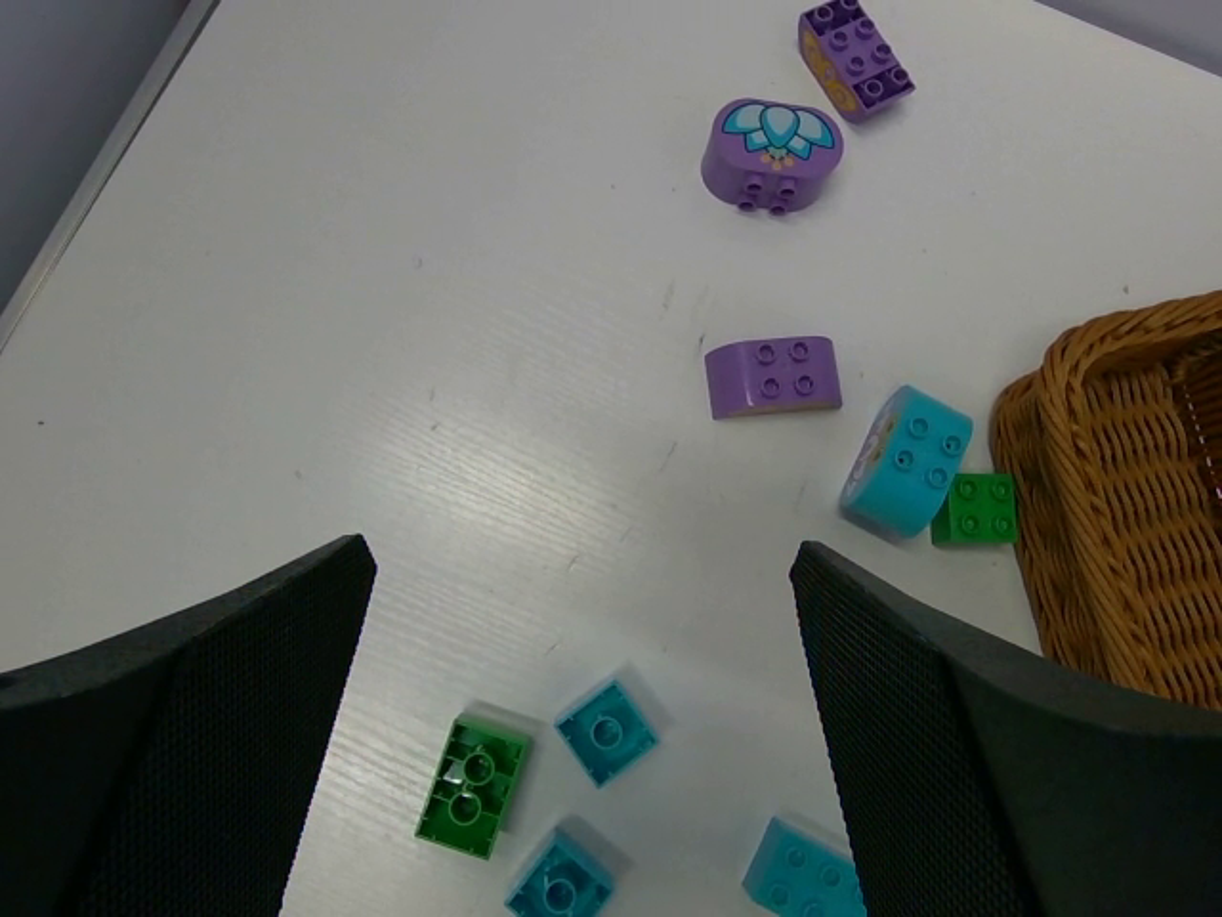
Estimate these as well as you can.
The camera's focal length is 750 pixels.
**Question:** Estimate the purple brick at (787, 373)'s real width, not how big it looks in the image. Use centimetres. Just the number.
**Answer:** 3.2

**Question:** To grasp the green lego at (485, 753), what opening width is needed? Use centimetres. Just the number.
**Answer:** 3.3

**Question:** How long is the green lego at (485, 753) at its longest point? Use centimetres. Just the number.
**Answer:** 5.0

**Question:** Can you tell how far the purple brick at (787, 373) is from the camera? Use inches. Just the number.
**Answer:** 13.4

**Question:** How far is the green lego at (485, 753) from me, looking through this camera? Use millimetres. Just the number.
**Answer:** 301

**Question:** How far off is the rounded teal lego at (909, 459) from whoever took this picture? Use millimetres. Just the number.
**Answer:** 316

